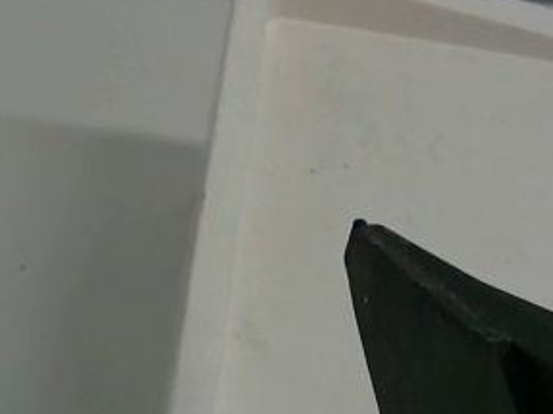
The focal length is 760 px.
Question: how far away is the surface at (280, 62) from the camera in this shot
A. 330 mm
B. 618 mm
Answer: A

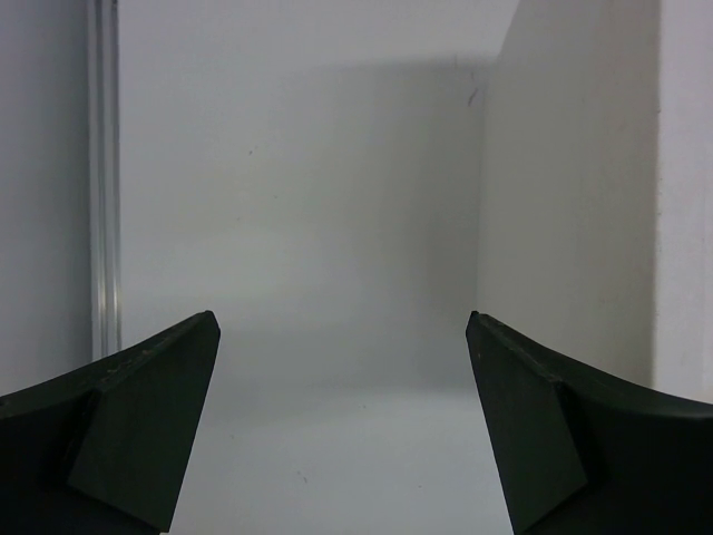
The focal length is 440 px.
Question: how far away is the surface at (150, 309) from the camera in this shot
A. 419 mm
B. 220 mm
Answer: A

